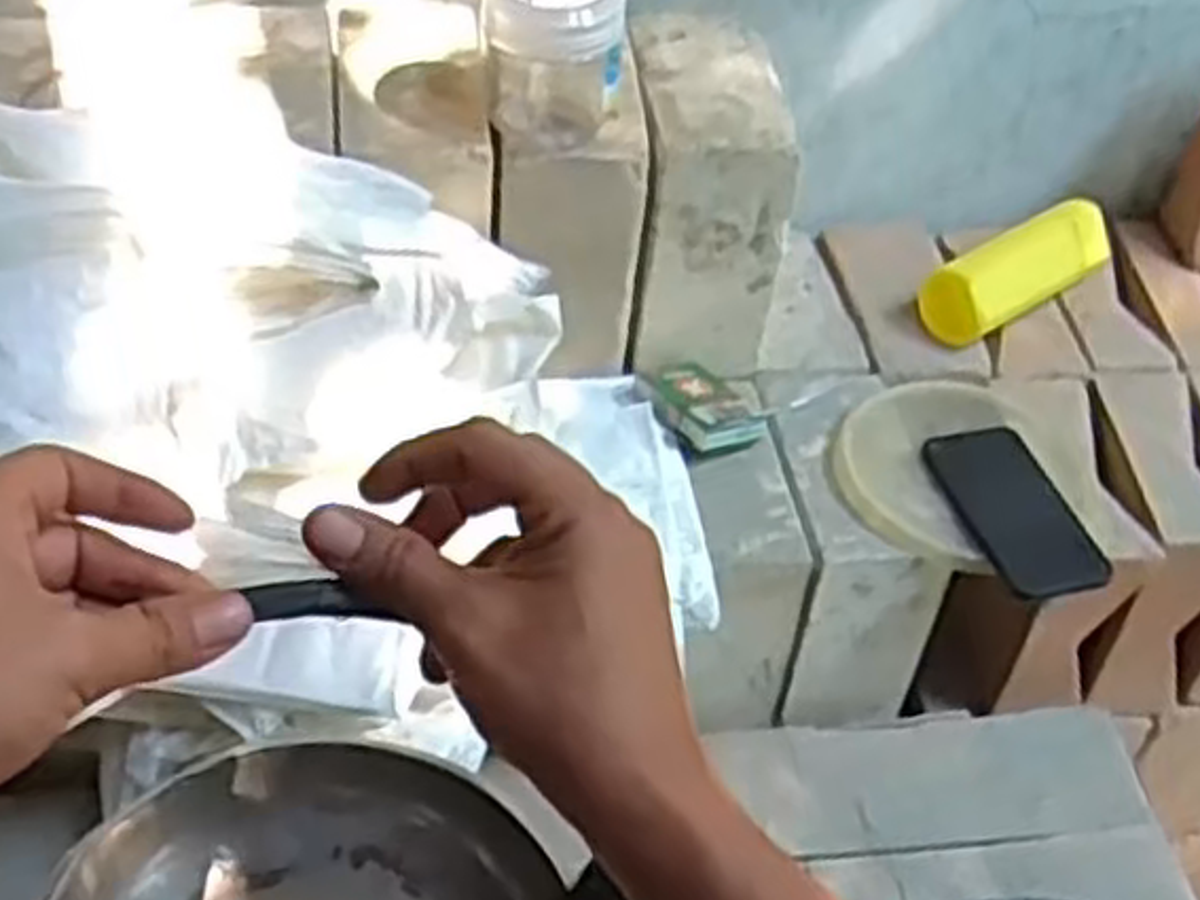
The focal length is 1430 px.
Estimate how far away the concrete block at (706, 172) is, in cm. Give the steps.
Edge pixels: (722, 17), (715, 374)
Physical span ≈ 27.8 cm
Apparent span = √((722 − 715)² + (374 − 17)²) = 357 px
Depth = focal length × physical span / apparent span = 1430 × 27.8 / 357 = 111.4 cm
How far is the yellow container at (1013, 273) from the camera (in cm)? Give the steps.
Edge pixels: (918, 322), (1105, 218)
Physical span ≈ 17.9 cm
Apparent span = √((1105 − 918)² + (322 − 218)²) = 214 px
Depth = focal length × physical span / apparent span = 1430 × 17.9 / 214 = 119.6 cm
